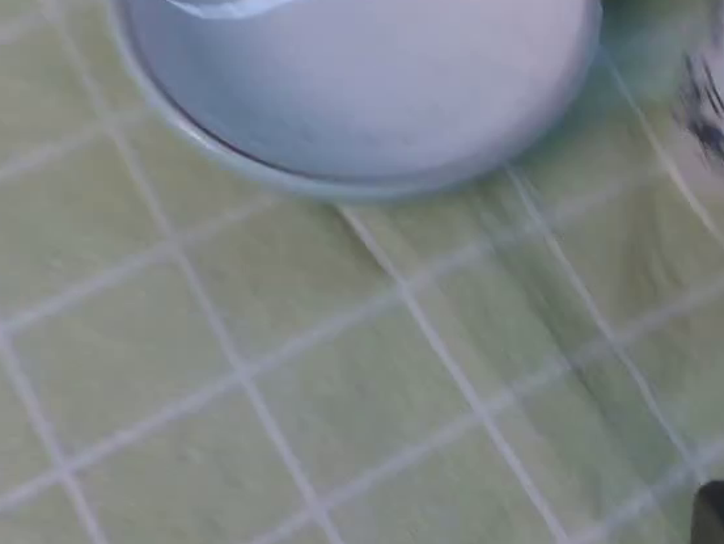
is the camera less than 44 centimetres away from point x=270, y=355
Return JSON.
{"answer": true}
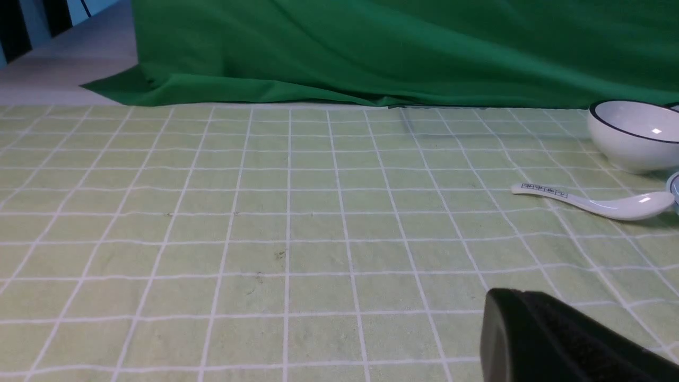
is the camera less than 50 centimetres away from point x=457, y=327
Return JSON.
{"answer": true}
